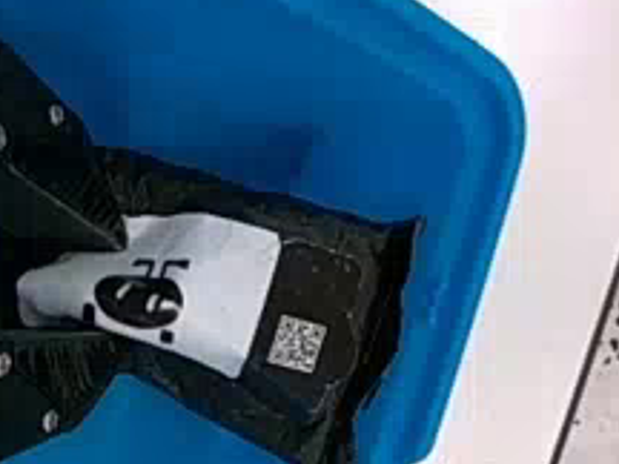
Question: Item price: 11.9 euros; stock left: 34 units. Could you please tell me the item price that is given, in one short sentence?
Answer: The item price is 11.9 euros.

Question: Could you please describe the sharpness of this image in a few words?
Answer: Rather blurry and low in detail

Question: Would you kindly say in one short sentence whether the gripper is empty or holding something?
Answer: The gripper is holding a piece of white material between its fingers.

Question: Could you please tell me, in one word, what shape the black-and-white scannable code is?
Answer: Square

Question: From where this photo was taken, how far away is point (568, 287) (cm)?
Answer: 31.8 cm

